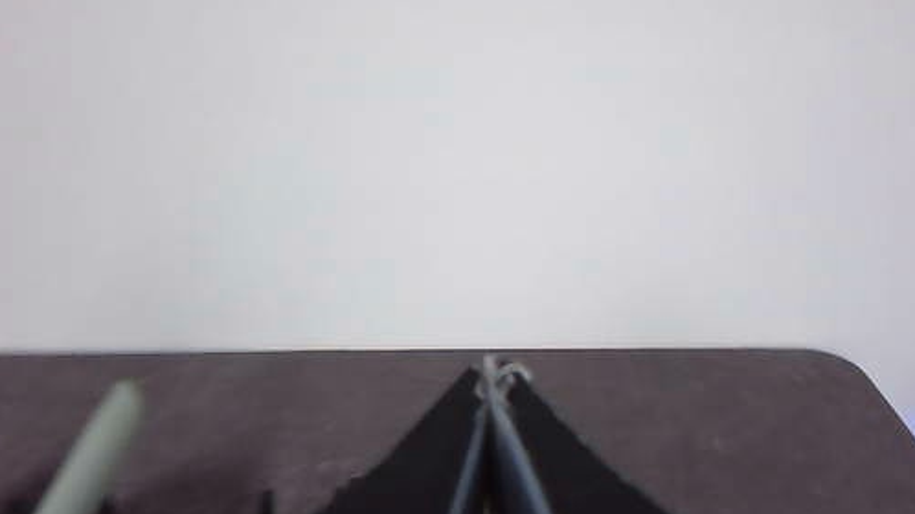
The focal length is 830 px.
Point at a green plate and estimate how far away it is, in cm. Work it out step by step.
Pixel: (81, 476)
Edge pixels: (61, 466), (109, 494)
Size in the image = √((109 − 61)² + (494 − 466)²) = 56 px
True size ≈ 3.3 cm
Distance from the camera = focal length × true size / size in the image = 830 × 3.3 / 56 = 48.9 cm
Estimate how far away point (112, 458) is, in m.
0.51
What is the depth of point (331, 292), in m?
0.89
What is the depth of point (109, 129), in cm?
81.0
